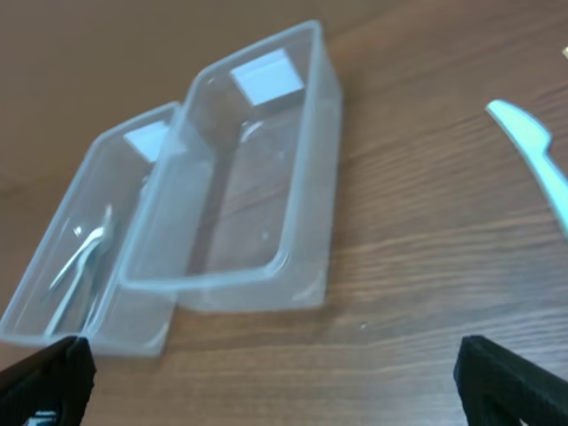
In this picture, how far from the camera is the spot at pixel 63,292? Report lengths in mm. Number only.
517
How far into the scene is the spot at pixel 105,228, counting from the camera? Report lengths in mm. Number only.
569
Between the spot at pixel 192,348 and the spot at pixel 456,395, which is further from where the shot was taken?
spot at pixel 192,348
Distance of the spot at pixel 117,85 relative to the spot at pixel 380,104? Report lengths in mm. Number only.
479
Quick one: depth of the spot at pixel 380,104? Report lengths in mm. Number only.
456
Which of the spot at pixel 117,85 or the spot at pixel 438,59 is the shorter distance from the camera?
spot at pixel 438,59
